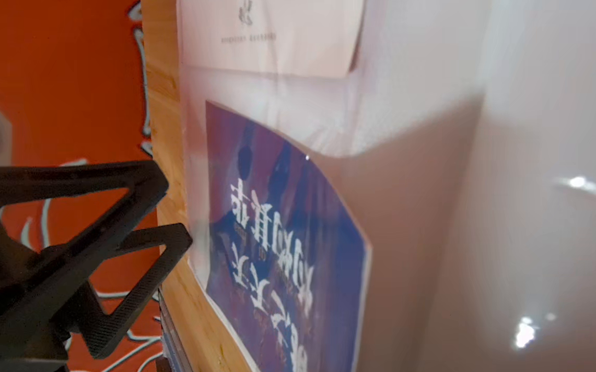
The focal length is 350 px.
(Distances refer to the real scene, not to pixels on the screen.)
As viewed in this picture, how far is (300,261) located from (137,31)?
398 millimetres

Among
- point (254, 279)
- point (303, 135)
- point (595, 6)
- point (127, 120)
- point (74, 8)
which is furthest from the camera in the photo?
point (127, 120)

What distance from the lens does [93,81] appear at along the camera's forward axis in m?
0.404

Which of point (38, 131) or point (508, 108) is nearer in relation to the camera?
point (508, 108)

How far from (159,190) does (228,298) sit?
0.057m

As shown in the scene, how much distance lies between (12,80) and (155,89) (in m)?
0.146

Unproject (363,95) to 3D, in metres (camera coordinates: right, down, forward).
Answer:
(0.014, -0.017, 0.074)

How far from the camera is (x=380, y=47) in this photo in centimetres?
6.8

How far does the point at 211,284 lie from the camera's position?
0.195 meters

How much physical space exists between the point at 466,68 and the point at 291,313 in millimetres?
86

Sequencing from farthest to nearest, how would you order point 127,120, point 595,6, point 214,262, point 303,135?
point 127,120
point 214,262
point 303,135
point 595,6

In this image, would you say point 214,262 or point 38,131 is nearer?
point 214,262

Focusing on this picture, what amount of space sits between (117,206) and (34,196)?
1.30 inches

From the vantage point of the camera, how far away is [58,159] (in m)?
0.405

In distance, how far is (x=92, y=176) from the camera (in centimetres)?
15.8

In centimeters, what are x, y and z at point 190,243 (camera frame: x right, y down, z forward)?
(-7.0, 3.6, 23.3)

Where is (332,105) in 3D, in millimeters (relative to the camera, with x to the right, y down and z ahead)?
(8, -17, 84)

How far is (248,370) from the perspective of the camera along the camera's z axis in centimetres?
21.1

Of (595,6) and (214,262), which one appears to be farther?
(214,262)

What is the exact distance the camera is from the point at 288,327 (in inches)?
4.59

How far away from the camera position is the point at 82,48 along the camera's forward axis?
392 mm

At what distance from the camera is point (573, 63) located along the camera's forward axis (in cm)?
4.7
